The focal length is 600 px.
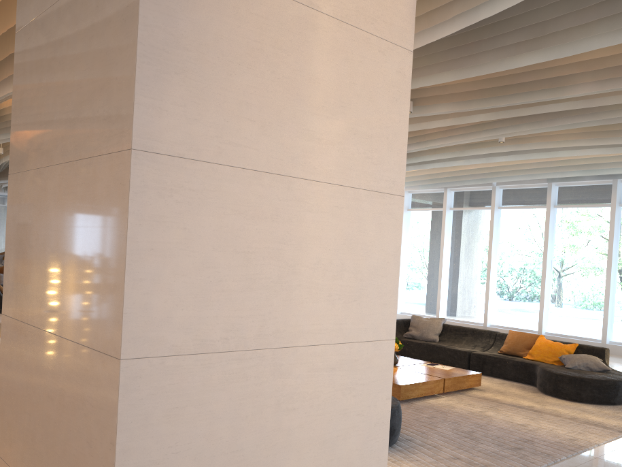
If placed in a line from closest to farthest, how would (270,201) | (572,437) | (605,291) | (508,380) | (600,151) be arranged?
(270,201) → (572,437) → (508,380) → (600,151) → (605,291)

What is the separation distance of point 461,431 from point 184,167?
4.60 metres

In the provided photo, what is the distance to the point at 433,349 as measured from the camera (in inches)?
364

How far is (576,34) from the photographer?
207 inches

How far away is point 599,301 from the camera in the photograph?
40.3ft

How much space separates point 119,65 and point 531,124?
7.36 m

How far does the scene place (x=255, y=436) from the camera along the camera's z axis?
211 cm

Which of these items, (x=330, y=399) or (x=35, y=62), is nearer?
(x=330, y=399)

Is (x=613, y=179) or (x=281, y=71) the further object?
(x=613, y=179)

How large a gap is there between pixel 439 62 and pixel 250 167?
15.8ft

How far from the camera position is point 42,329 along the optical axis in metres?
2.31

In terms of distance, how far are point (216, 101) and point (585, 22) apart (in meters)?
4.24

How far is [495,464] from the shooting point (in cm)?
471

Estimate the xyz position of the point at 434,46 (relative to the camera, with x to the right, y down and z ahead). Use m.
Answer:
(1.26, -1.91, 6.28)

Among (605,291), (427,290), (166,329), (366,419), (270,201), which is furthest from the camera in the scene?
(427,290)

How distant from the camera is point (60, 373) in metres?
2.14

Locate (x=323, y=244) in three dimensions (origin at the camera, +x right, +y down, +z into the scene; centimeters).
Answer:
(5, 4, 232)

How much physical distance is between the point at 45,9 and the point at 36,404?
1.55m

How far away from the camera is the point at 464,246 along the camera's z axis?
1486 centimetres

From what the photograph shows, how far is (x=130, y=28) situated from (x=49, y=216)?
0.84m

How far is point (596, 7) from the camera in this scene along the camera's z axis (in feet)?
16.4

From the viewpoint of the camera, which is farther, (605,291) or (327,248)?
(605,291)

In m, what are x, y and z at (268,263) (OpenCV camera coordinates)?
(-0.15, 0.11, 2.15)
